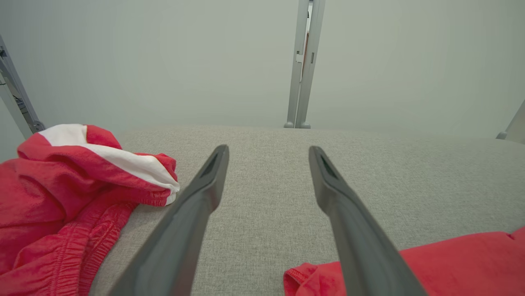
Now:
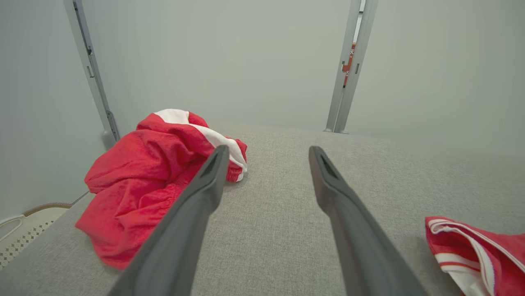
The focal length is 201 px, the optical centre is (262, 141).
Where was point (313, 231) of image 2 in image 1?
[256, 259]
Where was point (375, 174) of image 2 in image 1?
hidden
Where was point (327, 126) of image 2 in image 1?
[288, 119]
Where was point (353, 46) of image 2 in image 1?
[307, 35]
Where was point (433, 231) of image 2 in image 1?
hidden
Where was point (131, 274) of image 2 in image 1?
on the gripper
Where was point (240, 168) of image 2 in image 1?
[167, 190]
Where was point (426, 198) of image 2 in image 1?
[383, 197]
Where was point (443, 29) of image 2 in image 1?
[393, 14]
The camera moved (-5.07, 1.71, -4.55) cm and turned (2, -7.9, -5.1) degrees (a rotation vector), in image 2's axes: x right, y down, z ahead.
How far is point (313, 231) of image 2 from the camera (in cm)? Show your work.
In image 1: (256, 259)
Lens distortion: small
Without the rotation = (256, 259) rotated by (-2, 7.9, 5.1) degrees = (273, 269)
Parallax in x = 273 − 313 = -40 px
Pixels from centre = 273 − 262 = 11 px
Depth = (focal length × move right − pixels from centre × move ahead) / parallax = (201 × (-5.07) − 11 × (-4.55)) / (-40) = (-1019.07 − (-50.05)) / (-40) = -969.02 / (-40) = 24.2 cm
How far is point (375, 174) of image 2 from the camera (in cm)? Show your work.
In image 1: hidden, so can't triangulate
Depth by eye ≈ 33.6 cm
